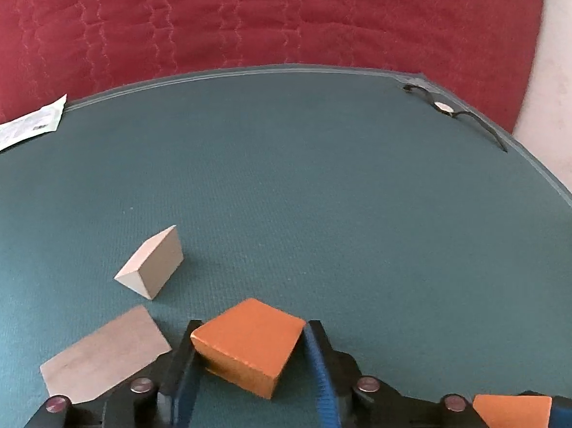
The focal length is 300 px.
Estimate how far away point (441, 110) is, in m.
0.32
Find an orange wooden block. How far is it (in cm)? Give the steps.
Position in the image: (246, 346)
Edge pixels: (205, 323), (287, 360)
Size in pixels = √((287 − 205)² + (360 − 323)²) = 90 px
Actual size ≈ 3.1 cm
Depth = focal length × actual size / size in pixels = 300 × 3.1 / 90 = 10.3 cm
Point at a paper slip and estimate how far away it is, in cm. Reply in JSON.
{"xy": [42, 121], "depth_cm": 29.0}
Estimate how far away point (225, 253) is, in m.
0.16
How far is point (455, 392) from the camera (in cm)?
10.6
